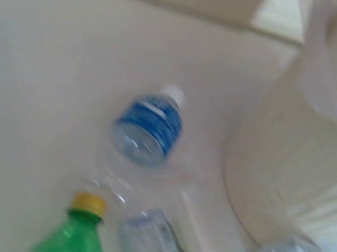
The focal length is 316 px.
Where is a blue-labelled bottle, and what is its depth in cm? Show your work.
Pixel: (149, 129)
Edges: (125, 111), (175, 141)
Apparent size = sqrt((175 - 125)^2 + (141 - 111)^2) = 58 px
Physical size ≈ 5.8 cm
Distance from the camera = focal length * physical size / apparent size = 316 * 5.8 / 58 = 31.6 cm
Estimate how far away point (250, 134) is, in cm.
31.6
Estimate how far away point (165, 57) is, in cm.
44.1
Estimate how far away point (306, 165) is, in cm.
23.4
